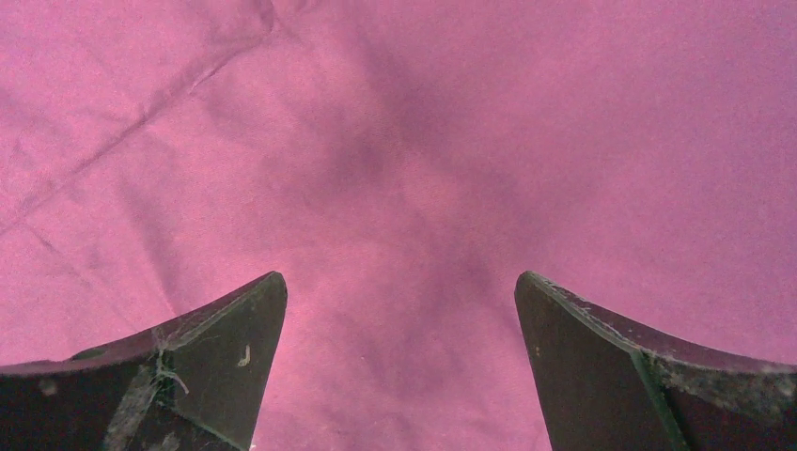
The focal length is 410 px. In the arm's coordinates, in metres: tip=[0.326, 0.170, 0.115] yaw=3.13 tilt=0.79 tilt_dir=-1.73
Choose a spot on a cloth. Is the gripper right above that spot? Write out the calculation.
Cloth: at (399, 150)
Spot straight below the gripper: (377, 242)
Gap right in the image ~ 0.014 m
Gap up in the image ~ 0.056 m
Image right, in the arm's axes = (cos(yaw), sin(yaw)) = (cos(3.13), sin(3.13)) = (-1.000, 0.012)
Image up, in the arm's axes = (-sin(yaw), cos(yaw)) = (-0.012, -1.000)
Move = gap right * image right + gap up * image up = 0.014 * (-1.000, 0.012) + 0.056 * (-0.012, -1.000) = (-0.015, -0.056) m
New position = tip + move = (0.326, 0.170) + (-0.015, -0.056) = (0.311, 0.114) m
Distance to move = sqrt((-0.015)**2 + (-0.056)**2) = 0.058 m
Lined up (within 0.02 m)? 0.058 >= 0.02, so no
